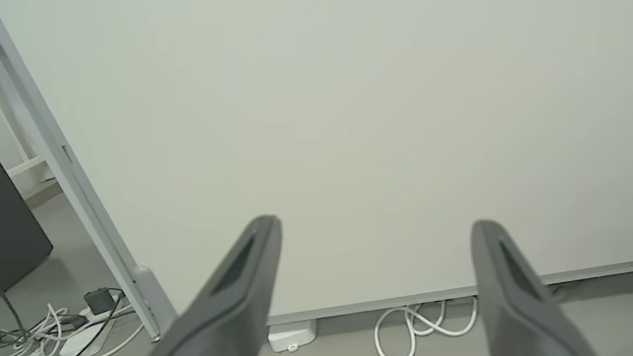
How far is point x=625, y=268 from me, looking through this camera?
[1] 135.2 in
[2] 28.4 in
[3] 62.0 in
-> [2] 28.4 in
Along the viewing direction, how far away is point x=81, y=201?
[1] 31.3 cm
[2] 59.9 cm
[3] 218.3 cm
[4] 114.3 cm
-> [4] 114.3 cm
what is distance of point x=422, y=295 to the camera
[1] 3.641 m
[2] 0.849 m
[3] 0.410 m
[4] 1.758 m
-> [2] 0.849 m
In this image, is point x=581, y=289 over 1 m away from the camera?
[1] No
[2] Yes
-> [1] No
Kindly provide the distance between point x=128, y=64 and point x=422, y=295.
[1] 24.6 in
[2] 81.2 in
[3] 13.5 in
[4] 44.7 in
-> [1] 24.6 in
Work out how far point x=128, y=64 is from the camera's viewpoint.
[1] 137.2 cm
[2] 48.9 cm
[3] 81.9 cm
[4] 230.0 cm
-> [3] 81.9 cm
